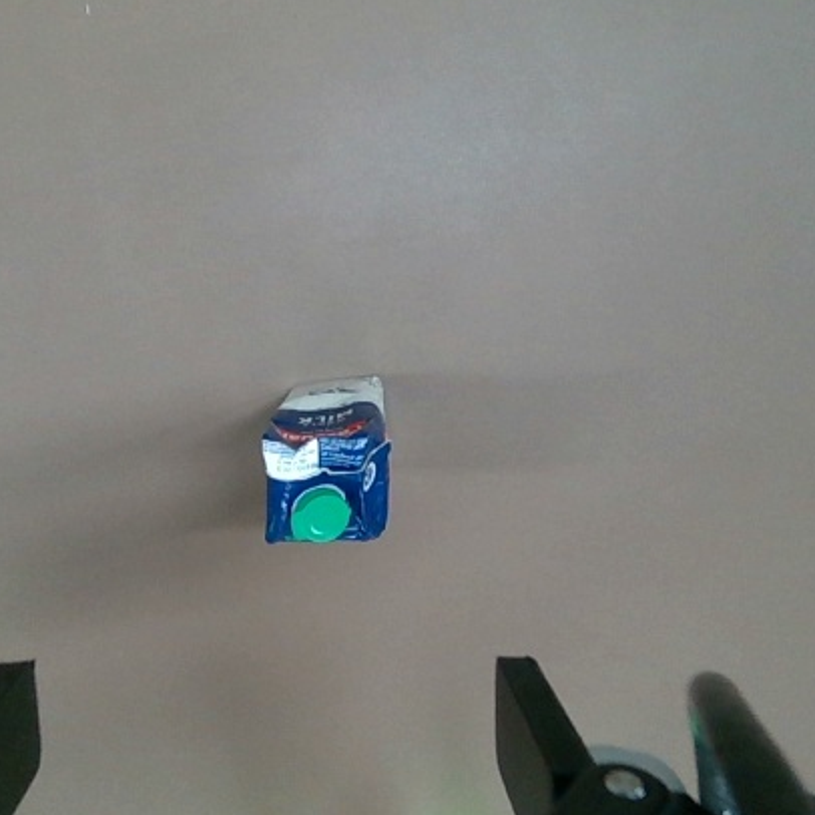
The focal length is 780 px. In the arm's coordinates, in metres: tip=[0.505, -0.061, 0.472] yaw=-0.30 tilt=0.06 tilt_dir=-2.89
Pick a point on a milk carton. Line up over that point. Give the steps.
Milk carton: pixel (328, 462)
Going straight down, the gripper lands at: (329, 375)
Error right in the picture ≈ 0.005 m
Error up in the picture ≈ -0.024 m
Picture right, in the arm's axes = (cos(yaw), sin(yaw)) = (cos(-0.30), sin(-0.30)) = (0.955, -0.296)
Picture up, in the arm's axes = (-sin(yaw), cos(yaw)) = (0.296, 0.955)
Move = error right * picture right + error up * picture up = 0.005 * (0.955, -0.296) + (-0.024) * (0.296, 0.955) = (-0.002, -0.024) m
Goal = tip + move = (0.505, -0.061) + (-0.002, -0.024) = (0.503, -0.085) m
Length of the move = sqrt((-0.002)^2 + (-0.024)^2) = 0.024 m
Lined up to begin with (within 0.02 m)? 0.024 >= 0.02, so no
